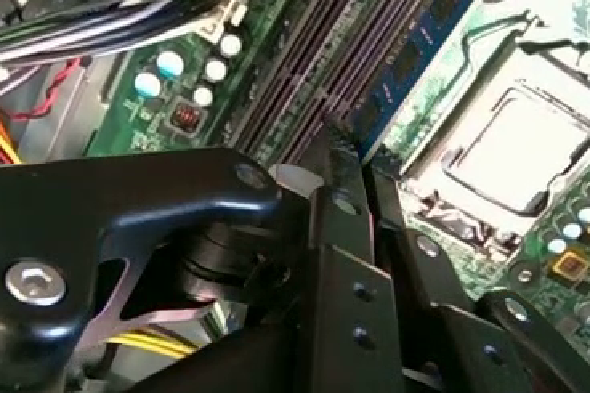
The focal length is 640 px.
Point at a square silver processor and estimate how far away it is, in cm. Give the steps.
Location: (531, 125)
Opposite edges: (461, 209), (574, 72)
Apparent size = √((574 − 461)² + (209 − 72)²) = 178 px
Real size ≈ 5.4 cm
Distance from the camera = focal length × real size / apparent size = 640 × 5.4 / 178 = 19.4 cm
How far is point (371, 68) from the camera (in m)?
0.19
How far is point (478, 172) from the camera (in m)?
0.20
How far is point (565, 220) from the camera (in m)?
0.21
